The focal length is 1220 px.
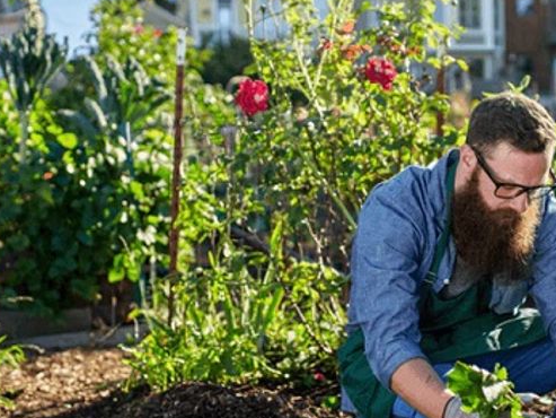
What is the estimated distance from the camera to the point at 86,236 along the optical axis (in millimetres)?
6687

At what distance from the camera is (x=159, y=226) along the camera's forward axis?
22.9 feet

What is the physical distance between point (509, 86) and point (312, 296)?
1.06m

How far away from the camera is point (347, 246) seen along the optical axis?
489 centimetres

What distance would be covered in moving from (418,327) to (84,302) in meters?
4.27

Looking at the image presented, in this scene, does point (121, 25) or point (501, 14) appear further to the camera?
point (501, 14)

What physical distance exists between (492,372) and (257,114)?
2158 millimetres

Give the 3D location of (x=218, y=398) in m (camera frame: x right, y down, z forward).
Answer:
(-0.20, 0.62, 3.99)

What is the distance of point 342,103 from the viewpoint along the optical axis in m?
4.71

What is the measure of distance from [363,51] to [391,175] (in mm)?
511

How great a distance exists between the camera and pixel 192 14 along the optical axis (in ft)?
122

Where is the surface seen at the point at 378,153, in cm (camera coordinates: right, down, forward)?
(37, -21, 451)

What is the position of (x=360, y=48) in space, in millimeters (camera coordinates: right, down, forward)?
(319, -623, 4731)

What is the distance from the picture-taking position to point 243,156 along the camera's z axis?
462cm

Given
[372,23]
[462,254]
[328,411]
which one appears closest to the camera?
[462,254]

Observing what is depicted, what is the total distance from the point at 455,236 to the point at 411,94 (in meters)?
1.56

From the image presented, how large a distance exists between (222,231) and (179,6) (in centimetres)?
3283

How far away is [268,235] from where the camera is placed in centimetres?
536

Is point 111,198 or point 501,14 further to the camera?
point 501,14

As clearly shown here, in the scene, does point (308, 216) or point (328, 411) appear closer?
point (328, 411)

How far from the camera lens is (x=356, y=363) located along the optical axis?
129 inches

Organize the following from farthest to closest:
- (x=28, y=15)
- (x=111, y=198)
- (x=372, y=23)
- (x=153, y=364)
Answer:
(x=372, y=23) → (x=28, y=15) → (x=111, y=198) → (x=153, y=364)

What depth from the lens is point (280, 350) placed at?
15.8ft
